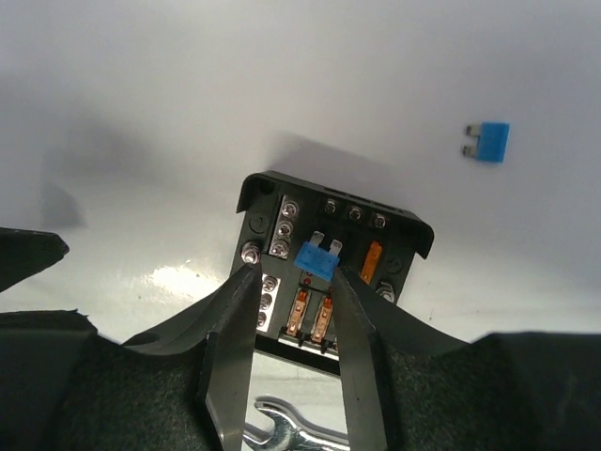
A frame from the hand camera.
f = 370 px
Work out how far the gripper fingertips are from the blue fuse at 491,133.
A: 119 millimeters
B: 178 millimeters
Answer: A
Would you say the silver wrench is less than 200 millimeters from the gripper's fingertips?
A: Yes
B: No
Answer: A
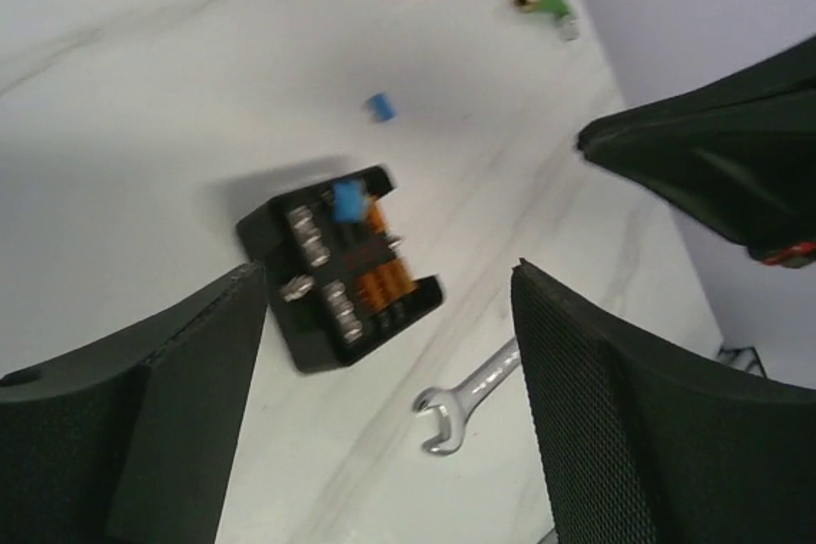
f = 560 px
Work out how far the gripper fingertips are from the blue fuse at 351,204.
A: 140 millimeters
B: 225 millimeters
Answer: A
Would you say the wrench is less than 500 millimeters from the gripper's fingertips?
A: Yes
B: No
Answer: A
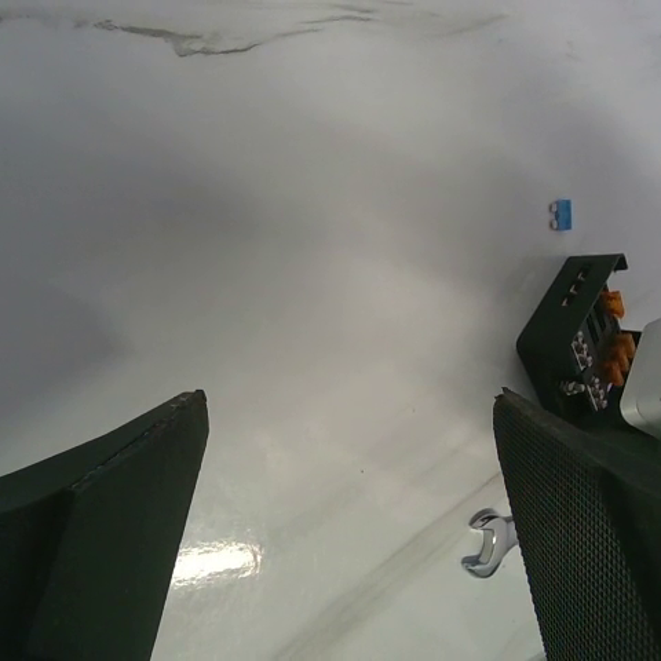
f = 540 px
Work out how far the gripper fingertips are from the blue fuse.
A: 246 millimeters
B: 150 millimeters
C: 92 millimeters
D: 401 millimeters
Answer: A
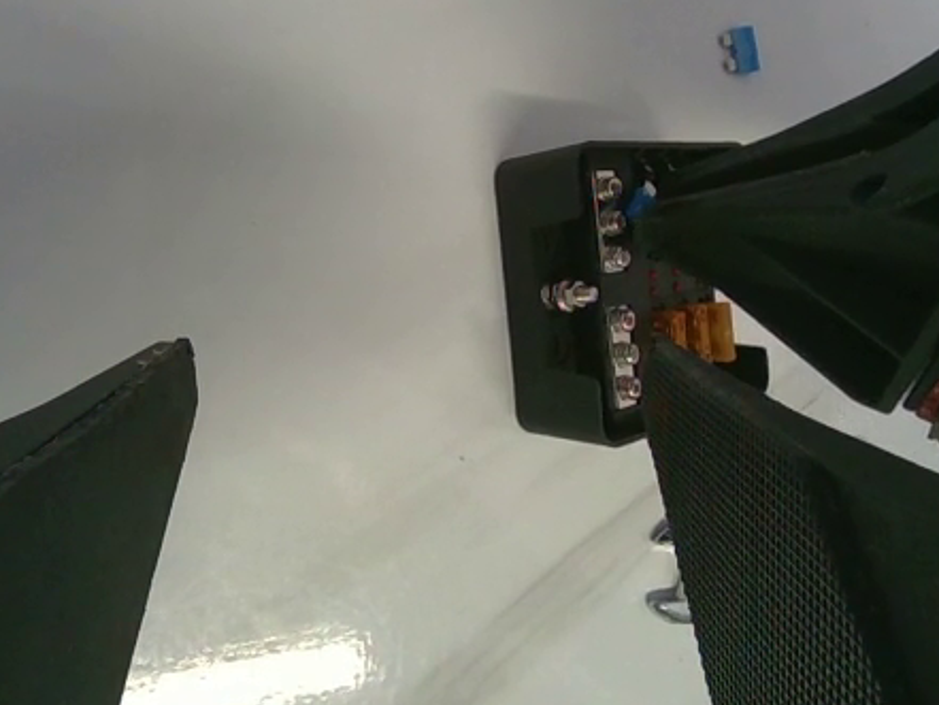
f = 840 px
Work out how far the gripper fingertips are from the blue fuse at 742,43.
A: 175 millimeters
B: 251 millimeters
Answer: B
